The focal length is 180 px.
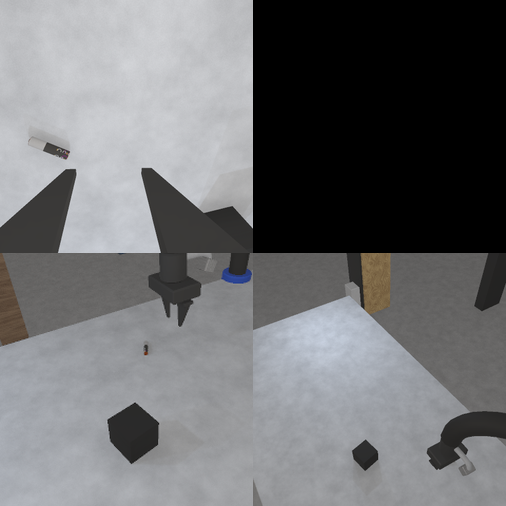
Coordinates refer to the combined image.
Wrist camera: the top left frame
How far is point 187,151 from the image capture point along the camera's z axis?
22.4cm

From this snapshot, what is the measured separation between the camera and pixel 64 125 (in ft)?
0.624

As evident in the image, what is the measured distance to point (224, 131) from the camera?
22.2 cm

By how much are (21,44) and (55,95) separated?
0.053m

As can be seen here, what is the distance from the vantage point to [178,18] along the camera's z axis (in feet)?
0.558

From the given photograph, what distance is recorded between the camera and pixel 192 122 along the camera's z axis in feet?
0.693

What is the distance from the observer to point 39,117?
183 mm

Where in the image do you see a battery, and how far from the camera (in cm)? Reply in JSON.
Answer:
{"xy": [48, 147], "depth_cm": 18.6}

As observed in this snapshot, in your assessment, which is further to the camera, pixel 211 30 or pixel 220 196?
pixel 220 196

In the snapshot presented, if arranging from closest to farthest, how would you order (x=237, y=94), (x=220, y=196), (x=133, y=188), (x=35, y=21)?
(x=35, y=21), (x=237, y=94), (x=133, y=188), (x=220, y=196)

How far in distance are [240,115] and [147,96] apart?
11.6cm

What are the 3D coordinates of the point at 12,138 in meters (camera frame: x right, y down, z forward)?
(-0.126, 0.013, 0.187)

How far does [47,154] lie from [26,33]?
0.410 ft

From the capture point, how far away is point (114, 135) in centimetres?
20.3

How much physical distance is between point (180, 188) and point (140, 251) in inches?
5.06

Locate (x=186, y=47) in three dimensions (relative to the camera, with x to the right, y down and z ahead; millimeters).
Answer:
(60, -79, 181)

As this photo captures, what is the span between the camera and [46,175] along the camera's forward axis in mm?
209

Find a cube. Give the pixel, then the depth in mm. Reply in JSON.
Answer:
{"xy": [238, 229], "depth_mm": 237}

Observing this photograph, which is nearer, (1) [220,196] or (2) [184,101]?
(2) [184,101]
